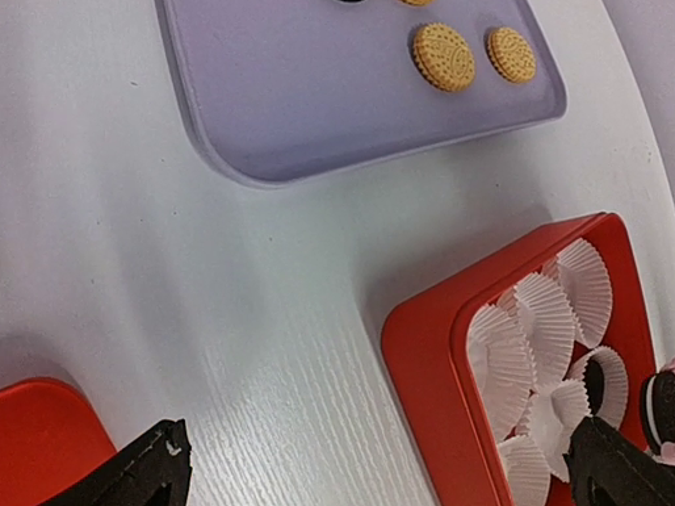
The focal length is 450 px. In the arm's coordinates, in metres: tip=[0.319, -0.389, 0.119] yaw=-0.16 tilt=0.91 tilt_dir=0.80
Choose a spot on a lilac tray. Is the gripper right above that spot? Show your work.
Lilac tray: pixel (301, 84)
Where the gripper would land: (232, 395)
Offset right in the picture ~ 0.022 m
Offset up in the picture ~ 0.152 m
Picture right, in the arm's axes = (cos(yaw), sin(yaw)) = (cos(-0.16), sin(-0.16)) = (0.987, -0.159)
Picture up, in the arm's axes = (-sin(yaw), cos(yaw)) = (0.159, 0.987)
Move = offset right * picture right + offset up * picture up = 0.022 * (0.987, -0.159) + 0.152 * (0.159, 0.987) = (0.046, 0.147) m
Target = tip + move = (0.319, -0.389) + (0.046, 0.147) = (0.365, -0.242) m
Length of the move = sqrt(0.046**2 + 0.147**2) = 0.154 m
Lined up (within 0.02 m)? 0.154 >= 0.02, so no
